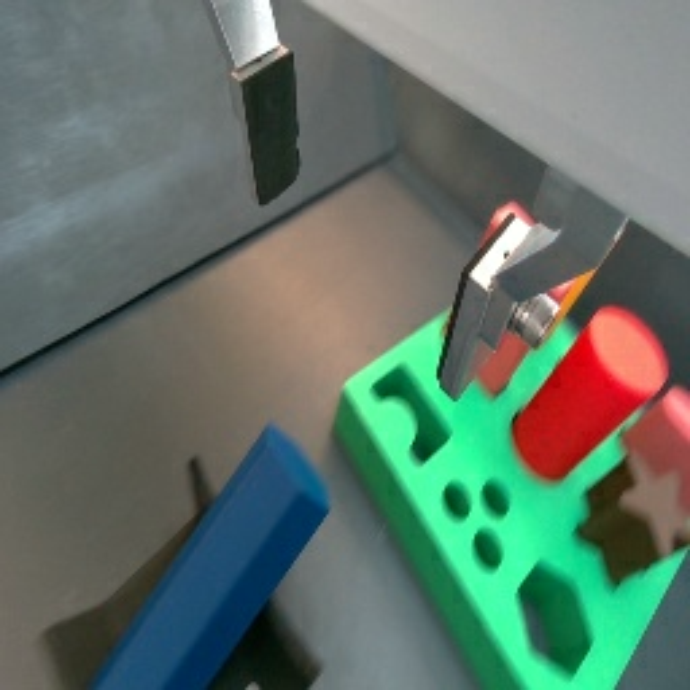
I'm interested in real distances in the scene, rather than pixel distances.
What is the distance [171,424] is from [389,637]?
0.692 feet

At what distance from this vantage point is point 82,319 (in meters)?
0.36

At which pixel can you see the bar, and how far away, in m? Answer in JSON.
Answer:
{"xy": [233, 553], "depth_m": 0.209}

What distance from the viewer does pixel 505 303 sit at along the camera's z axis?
10.3 cm

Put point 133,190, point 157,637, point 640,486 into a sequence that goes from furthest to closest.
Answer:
point 133,190, point 640,486, point 157,637

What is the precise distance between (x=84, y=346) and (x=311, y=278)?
217mm

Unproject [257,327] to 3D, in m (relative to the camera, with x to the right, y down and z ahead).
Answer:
(-0.077, -0.013, 0.408)

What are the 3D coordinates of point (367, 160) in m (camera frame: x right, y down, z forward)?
(0.040, -0.183, 0.554)

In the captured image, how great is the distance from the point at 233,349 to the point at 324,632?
0.649 feet

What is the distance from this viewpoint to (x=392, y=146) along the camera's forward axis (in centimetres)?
57.8

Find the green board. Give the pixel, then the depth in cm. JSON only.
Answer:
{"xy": [575, 551], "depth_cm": 30.7}

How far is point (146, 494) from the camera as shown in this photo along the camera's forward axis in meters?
0.32

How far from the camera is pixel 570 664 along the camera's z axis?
28.3 cm

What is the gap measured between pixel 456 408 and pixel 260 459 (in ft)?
0.63

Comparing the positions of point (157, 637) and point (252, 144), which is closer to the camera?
point (252, 144)

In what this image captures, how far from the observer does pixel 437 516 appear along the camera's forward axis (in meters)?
0.30

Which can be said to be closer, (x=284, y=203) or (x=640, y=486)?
(x=640, y=486)

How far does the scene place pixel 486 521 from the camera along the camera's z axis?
30.4cm

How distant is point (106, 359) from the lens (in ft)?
1.19
